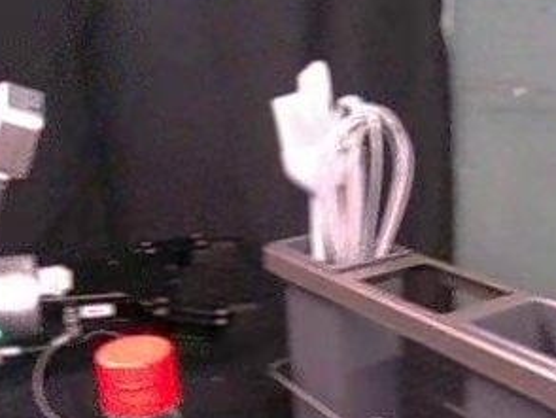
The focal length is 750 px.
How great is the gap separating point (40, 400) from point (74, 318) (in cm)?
11.7

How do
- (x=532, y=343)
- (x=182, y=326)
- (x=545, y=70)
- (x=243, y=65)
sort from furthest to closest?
(x=243, y=65), (x=545, y=70), (x=182, y=326), (x=532, y=343)

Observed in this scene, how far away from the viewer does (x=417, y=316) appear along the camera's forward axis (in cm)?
32.8

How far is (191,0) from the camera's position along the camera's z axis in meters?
0.973

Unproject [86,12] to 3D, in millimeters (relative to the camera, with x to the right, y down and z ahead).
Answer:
(-228, -231, 916)

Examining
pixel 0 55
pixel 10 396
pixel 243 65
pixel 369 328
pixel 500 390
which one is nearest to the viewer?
pixel 500 390

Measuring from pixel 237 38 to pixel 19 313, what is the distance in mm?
596

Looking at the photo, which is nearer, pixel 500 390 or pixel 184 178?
pixel 500 390

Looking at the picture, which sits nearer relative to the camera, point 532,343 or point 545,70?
point 532,343

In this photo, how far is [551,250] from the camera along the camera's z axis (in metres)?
0.969

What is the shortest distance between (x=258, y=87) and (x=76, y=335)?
0.589 m

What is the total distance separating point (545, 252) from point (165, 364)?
80.4 cm

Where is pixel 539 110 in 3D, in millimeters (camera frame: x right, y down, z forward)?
(327, -121, 952)

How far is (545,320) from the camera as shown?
33.1 centimetres

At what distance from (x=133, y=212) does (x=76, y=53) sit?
21.5cm

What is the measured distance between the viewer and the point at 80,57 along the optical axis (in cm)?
92.0

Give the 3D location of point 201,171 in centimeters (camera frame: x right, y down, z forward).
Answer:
(-10.5, -4.9, 103.4)

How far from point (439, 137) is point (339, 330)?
2.299 feet

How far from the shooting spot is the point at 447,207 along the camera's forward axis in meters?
1.084

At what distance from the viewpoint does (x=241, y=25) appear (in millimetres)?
1000

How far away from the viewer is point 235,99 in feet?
3.358

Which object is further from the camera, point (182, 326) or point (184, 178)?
point (184, 178)

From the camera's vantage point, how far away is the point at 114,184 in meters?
0.981
